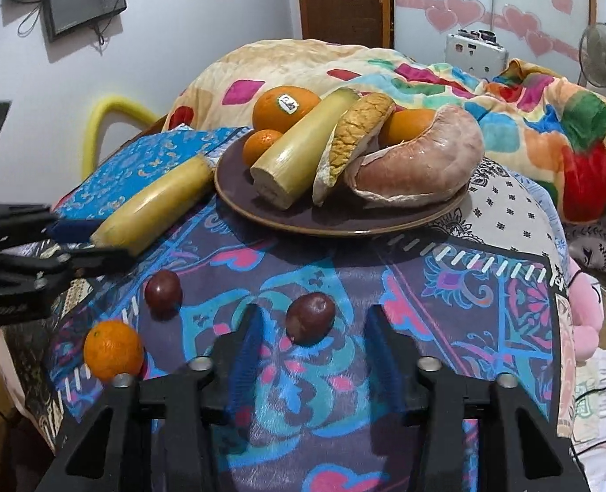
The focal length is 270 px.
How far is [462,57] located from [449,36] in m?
0.14

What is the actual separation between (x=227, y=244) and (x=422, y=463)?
0.15m

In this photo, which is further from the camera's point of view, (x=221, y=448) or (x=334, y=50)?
(x=334, y=50)

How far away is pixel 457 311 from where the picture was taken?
11.9 centimetres

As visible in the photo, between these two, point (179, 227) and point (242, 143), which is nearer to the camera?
point (179, 227)

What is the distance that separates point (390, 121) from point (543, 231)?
5.60 inches

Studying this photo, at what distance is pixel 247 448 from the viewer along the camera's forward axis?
3.33 inches

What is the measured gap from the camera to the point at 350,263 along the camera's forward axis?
146 millimetres

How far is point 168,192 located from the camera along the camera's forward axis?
0.17m

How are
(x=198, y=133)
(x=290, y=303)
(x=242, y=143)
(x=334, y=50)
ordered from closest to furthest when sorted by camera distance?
(x=290, y=303) < (x=242, y=143) < (x=198, y=133) < (x=334, y=50)

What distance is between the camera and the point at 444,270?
138 mm

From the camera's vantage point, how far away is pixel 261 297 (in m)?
0.13

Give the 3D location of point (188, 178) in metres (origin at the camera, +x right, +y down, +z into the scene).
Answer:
(-0.084, -0.049, 0.183)

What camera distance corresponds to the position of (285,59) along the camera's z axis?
603 millimetres

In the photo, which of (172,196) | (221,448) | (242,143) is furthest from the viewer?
(242,143)

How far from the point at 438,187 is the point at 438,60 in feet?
6.31

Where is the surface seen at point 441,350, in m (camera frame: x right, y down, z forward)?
(0.063, 0.048, 0.107)

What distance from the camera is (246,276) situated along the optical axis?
5.66 inches

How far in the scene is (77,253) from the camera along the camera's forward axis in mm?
117

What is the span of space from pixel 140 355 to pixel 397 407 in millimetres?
112

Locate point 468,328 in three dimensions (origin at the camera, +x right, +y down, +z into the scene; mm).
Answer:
(80, 40, 111)

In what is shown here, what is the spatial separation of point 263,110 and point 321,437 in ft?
0.72
